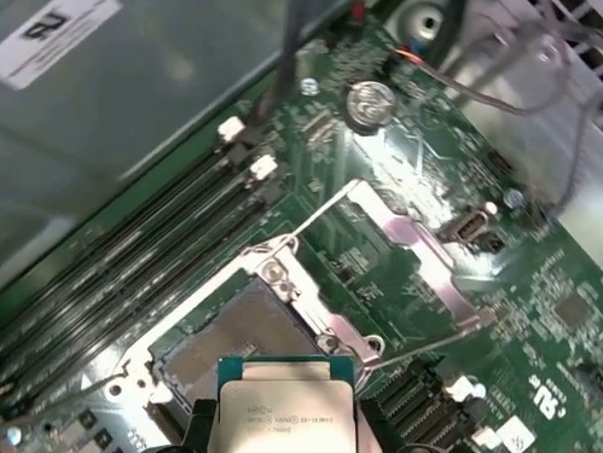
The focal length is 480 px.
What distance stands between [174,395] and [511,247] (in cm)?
15.6

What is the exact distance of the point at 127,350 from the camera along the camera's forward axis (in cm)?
19.7

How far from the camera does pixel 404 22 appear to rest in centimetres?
23.3

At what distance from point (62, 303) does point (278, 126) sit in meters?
0.120

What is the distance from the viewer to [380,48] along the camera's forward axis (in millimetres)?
214

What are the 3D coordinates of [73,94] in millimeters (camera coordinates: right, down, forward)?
(-61, -35, 122)

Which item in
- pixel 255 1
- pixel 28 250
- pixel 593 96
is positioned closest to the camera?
pixel 255 1

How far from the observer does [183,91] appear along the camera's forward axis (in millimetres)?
170

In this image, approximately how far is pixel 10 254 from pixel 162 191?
2.52 inches

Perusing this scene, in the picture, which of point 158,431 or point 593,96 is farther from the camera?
point 593,96

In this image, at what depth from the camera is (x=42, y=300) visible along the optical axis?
0.638 feet

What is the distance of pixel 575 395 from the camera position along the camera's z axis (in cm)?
20.8

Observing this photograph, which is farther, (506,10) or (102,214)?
(506,10)

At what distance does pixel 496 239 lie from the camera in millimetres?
204

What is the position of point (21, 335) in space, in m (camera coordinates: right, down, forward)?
(-0.118, 0.046, 0.193)

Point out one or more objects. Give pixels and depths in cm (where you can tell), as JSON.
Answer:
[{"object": "green motherboard", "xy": [561, 296], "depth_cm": 21.1}, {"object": "cpu cover", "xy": [418, 240]}]

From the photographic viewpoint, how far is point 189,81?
16.6cm
